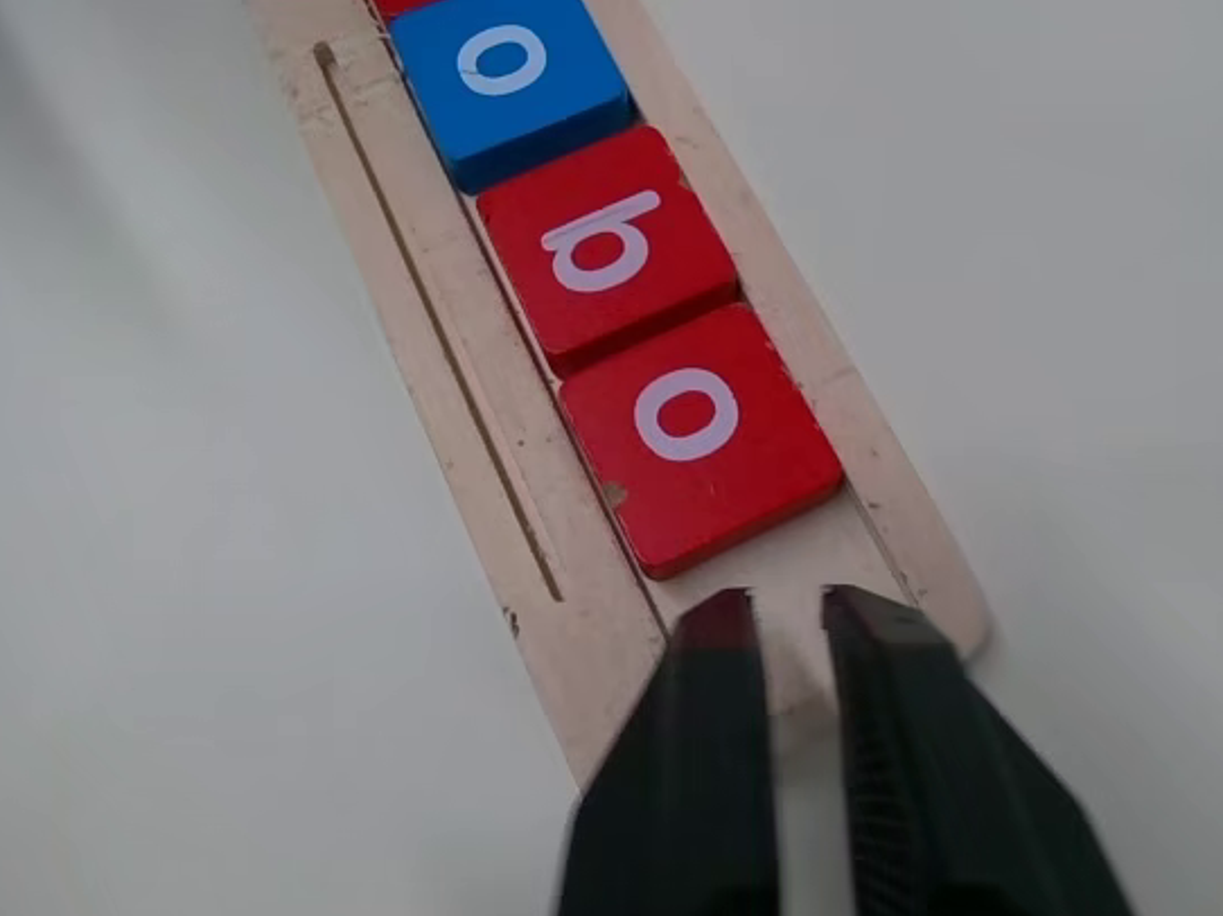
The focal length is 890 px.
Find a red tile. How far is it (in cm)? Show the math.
Pixel: (702, 443)
Opposite edges: (601, 485), (795, 388)
Size in pixels = √((795 - 601)² + (485 - 388)²) = 217 px
Actual size ≈ 3.0 cm
Distance from the camera = focal length × actual size / size in pixels = 890 × 3.0 / 217 = 12.3 cm
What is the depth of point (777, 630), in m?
0.120
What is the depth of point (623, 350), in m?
0.130
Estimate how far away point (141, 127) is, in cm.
15.2
